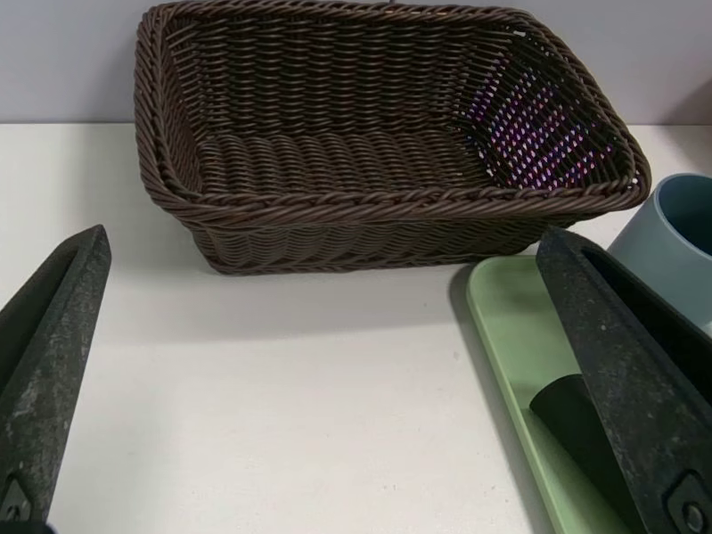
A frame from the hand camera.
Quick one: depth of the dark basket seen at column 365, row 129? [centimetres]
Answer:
47.6 centimetres.
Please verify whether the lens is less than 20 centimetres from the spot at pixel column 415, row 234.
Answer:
No.
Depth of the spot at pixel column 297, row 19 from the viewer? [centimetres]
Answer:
40.0 centimetres.
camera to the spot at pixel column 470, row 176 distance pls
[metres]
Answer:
0.465 metres.
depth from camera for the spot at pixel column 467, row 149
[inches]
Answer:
19.1 inches.
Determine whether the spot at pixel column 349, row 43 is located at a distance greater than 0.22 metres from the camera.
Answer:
Yes.
